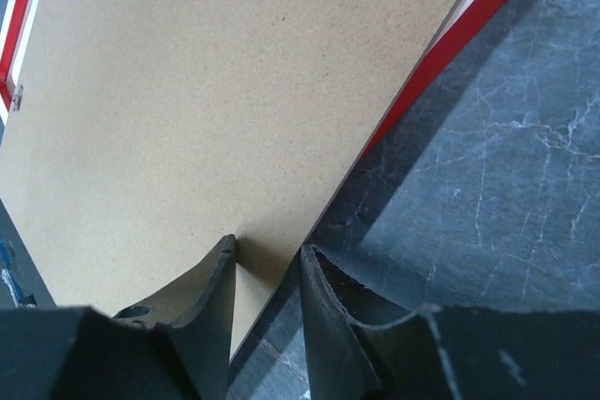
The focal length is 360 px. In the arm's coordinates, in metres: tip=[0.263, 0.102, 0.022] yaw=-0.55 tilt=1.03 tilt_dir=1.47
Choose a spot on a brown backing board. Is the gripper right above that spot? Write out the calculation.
Brown backing board: pixel (190, 128)
Going straight down, the gripper lands at: (267, 242)
Error right in the picture ≈ -0.044 m
Error up in the picture ≈ 0.052 m
Picture right, in the arm's axes = (cos(yaw), sin(yaw)) = (cos(-0.55), sin(-0.55)) = (0.853, -0.523)
Picture up, in the arm's axes = (-sin(yaw), cos(yaw)) = (0.523, 0.853)
Move = error right * picture right + error up * picture up = -0.044 * (0.853, -0.523) + 0.052 * (0.523, 0.853) = (-0.010, 0.067) m
Goal = tip + move = (0.263, 0.102) + (-0.010, 0.067) = (0.253, 0.169) m
Distance to move = sqrt((-0.010)^2 + 0.067^2) = 0.068 m
Lined up (within 0.02 m)? 0.068 >= 0.02, so no
